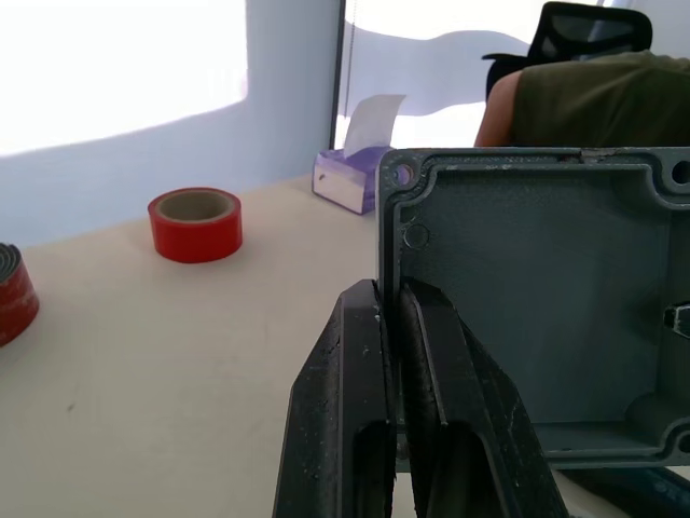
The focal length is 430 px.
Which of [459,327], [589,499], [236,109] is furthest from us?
[236,109]

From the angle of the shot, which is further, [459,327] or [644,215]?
[644,215]

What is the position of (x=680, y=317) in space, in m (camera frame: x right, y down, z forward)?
(0.080, 0.015, 0.099)

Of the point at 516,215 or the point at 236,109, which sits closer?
the point at 516,215

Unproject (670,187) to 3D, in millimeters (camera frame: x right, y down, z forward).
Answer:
(69, -15, 89)

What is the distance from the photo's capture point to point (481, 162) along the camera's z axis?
8.9 cm

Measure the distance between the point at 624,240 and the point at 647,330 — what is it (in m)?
0.024

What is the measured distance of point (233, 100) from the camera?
806 mm

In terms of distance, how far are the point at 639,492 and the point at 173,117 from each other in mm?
785

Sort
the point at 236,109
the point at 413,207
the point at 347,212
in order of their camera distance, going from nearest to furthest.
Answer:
the point at 413,207 < the point at 347,212 < the point at 236,109

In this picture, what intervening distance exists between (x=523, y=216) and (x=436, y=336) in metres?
0.047

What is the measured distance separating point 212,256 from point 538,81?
71.9 centimetres

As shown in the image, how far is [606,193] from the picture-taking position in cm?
9.8

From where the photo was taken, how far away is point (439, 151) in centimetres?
8.7

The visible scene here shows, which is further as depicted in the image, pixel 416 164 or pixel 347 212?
pixel 347 212

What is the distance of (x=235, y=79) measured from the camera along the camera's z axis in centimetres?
79.5

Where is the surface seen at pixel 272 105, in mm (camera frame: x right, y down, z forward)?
(-145, -307, 864)

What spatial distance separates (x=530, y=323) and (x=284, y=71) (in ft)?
2.828

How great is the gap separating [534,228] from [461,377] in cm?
5.3

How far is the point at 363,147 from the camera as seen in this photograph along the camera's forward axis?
1.984 feet

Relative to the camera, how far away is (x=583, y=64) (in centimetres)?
78.5

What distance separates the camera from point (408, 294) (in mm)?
86

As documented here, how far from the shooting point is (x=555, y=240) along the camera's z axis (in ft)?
0.330
